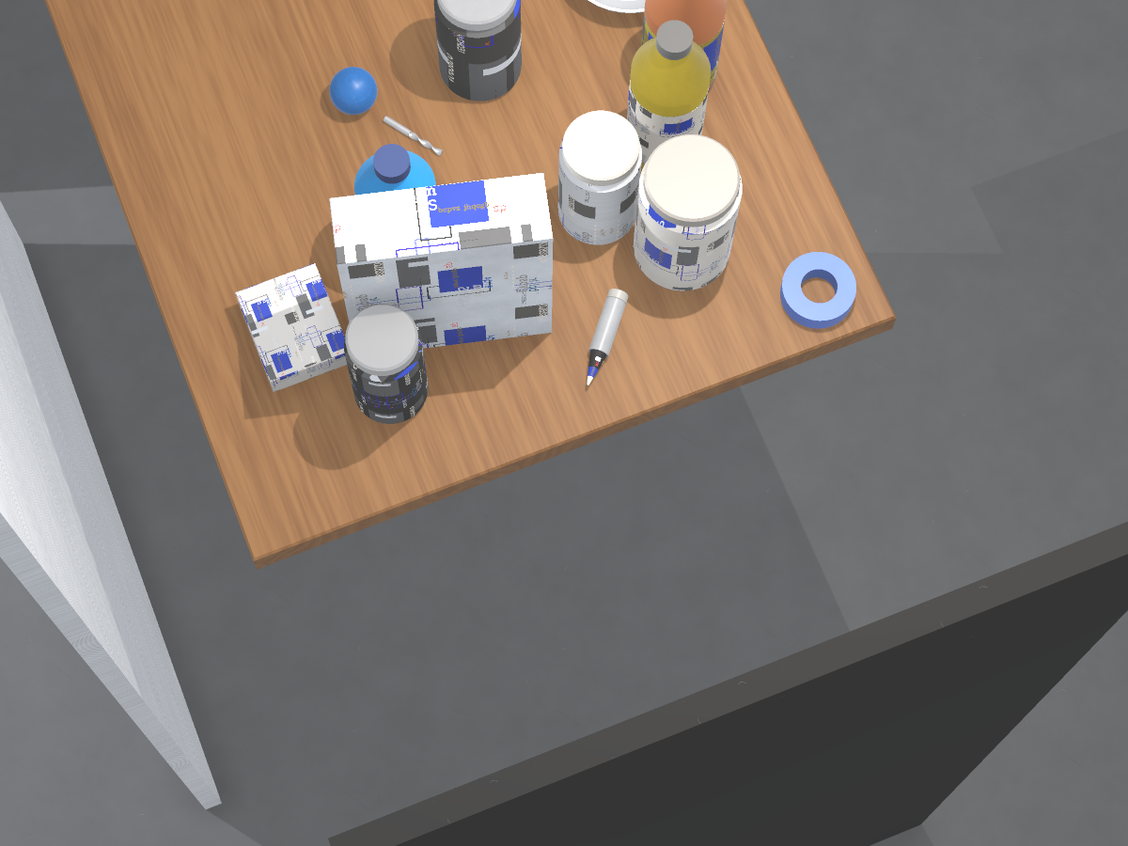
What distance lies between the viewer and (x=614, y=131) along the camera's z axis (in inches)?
76.80

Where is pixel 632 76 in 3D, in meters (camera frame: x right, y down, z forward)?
(0.057, -0.291, 1.966)

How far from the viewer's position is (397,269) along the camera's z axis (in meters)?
1.858

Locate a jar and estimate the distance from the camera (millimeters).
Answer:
(686, 211), 1913 millimeters

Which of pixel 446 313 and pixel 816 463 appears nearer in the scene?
pixel 446 313

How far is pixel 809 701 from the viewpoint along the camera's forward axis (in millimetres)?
1585

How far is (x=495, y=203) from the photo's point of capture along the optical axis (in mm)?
1851

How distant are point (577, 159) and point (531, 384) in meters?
0.207

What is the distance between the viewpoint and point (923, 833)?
273.8 cm

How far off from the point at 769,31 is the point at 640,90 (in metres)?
1.159

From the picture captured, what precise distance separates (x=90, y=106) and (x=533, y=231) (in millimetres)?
498

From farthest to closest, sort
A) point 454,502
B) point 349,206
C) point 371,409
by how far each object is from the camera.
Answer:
point 454,502 → point 371,409 → point 349,206

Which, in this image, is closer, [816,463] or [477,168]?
[477,168]

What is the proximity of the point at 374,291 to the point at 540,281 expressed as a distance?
138mm

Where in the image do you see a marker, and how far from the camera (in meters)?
(605,330), 2.021 meters

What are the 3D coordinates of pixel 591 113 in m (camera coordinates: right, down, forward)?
(0.023, -0.259, 1.956)

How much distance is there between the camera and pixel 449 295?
192.6 centimetres

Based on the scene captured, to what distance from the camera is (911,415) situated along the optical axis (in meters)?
2.905

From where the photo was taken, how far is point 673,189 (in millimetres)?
1920
